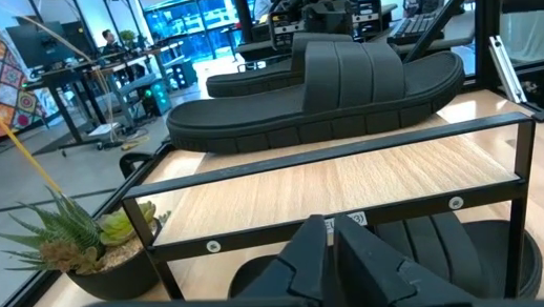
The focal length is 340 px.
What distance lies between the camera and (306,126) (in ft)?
0.760

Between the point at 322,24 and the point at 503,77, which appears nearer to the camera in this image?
the point at 322,24

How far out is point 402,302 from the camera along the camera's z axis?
0.179 feet

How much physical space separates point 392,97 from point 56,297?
16.92 inches

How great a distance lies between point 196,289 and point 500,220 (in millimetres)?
312

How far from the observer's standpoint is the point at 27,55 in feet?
12.414

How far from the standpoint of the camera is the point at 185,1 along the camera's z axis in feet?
13.591

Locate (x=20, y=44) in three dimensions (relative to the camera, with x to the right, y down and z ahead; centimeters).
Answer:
(-259.7, -112.2, 373.6)

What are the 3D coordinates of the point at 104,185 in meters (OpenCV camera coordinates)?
(-1.440, 0.280, 3.028)

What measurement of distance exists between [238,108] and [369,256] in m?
0.227

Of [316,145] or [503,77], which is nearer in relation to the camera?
[316,145]

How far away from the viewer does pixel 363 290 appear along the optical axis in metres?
0.072

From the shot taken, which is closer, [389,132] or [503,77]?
[389,132]

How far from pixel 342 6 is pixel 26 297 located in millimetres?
548

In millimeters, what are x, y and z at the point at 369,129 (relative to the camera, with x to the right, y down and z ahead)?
(66, -16, 228)

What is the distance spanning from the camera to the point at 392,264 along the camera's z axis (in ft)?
0.225

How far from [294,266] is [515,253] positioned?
0.609ft

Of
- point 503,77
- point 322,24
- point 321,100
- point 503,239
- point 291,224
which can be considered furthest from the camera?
point 503,77

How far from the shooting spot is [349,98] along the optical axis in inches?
8.79

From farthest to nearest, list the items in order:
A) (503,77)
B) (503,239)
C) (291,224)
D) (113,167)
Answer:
(113,167)
(503,77)
(503,239)
(291,224)

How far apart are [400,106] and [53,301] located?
0.429 m

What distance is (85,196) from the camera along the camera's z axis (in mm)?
2913

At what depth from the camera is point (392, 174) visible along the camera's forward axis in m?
0.193
